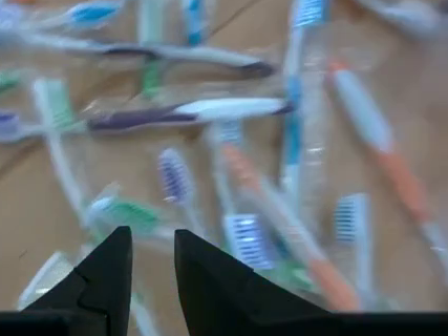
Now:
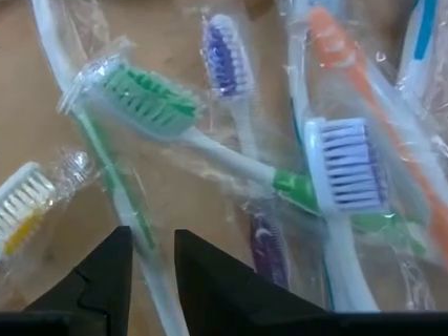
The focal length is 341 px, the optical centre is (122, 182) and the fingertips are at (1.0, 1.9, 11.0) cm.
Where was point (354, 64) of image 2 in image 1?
[251, 176]
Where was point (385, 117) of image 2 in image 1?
[274, 209]
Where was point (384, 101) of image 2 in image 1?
[272, 198]
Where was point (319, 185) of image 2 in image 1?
[235, 253]
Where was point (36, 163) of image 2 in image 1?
[62, 252]
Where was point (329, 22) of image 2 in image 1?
[234, 150]
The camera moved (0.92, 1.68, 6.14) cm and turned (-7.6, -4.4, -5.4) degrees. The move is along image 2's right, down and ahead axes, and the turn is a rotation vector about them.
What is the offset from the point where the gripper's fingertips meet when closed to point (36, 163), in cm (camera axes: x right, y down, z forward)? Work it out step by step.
Same point in image 1: (62, 252)
Lens distortion: small
With the camera's turn undone = (62, 252) rotated by (7.6, 4.4, 5.4) degrees = (85, 201)
Parallax in x = 85 − 36 = 49 px
Pixels from centre = 85 − 122 = -37 px
Depth = (focal length × move right − pixels from centre × move ahead) / parallax = (341 × 0.92 − (-37) × 6.14) / 49 = (313.72 − (-227.18)) / 49 = 540.9 / 49 = 11.0 cm
Right of the camera = (x − centre x) × depth / focal length = (36 − 122) × 11.0 / 341 = -2.8 cm
Down from the camera = (y − centre y) × depth / focal length = (163 − 182) × 11.0 / 341 = -0.6 cm
From the fingertips = (right, down, depth) − fingertips = (-2.8, -0.6, 11.0) − (1.0, 1.9, 11.0) = (-3.8, -2.5, 0.0) cm
If I closed now, would that point be between the fingertips? no
